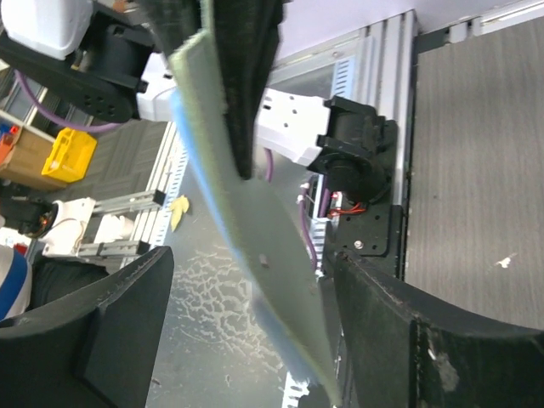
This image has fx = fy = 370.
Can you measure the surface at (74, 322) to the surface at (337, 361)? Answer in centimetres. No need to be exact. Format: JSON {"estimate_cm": 42}
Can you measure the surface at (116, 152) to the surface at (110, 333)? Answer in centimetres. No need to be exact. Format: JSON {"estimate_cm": 312}
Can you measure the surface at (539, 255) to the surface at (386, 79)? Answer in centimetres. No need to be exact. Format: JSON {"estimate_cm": 33}
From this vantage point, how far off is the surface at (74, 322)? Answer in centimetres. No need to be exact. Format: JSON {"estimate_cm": 7}
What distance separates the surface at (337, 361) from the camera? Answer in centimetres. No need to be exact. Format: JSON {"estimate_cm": 43}
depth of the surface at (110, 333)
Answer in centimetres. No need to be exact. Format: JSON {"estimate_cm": 9}
